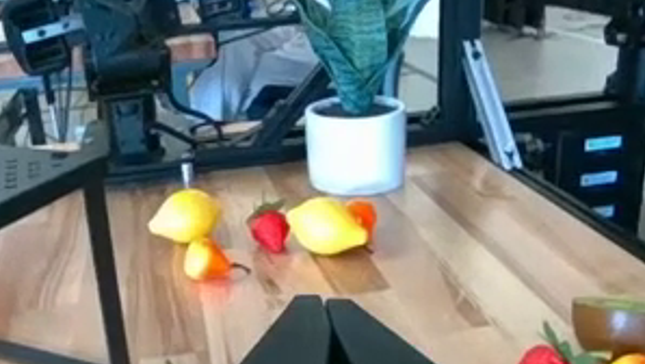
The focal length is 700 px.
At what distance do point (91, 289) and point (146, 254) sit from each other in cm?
6.3

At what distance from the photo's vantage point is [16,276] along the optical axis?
542 mm

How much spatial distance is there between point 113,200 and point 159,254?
157 mm

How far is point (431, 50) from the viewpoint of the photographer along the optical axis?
2.754ft

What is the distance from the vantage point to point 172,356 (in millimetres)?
426

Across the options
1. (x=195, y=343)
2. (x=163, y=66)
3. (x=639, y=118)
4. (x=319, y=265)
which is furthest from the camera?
(x=639, y=118)

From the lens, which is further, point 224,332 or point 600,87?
point 600,87

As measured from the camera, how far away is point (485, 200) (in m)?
0.653

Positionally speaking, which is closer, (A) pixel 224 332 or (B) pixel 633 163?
(A) pixel 224 332

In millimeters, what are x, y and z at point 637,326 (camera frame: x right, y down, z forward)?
(166, 77, 381)

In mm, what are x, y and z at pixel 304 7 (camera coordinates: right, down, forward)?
(-19, -160, 659)

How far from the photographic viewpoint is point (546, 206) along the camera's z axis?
63.0 centimetres

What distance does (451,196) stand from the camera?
66.9 cm

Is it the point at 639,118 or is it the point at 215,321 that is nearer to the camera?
the point at 215,321

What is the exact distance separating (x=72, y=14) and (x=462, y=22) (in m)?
0.426

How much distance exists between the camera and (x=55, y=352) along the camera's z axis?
1.429ft

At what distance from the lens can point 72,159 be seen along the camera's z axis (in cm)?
36.1

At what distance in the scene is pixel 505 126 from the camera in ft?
2.561

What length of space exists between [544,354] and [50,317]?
324 mm

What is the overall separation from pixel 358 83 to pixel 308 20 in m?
0.076

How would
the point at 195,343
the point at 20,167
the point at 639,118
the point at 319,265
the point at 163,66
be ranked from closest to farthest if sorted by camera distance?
the point at 20,167
the point at 195,343
the point at 319,265
the point at 163,66
the point at 639,118

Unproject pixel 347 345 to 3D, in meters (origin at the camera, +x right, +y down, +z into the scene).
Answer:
(0.003, 0.020, 0.087)

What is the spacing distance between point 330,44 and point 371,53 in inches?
1.51
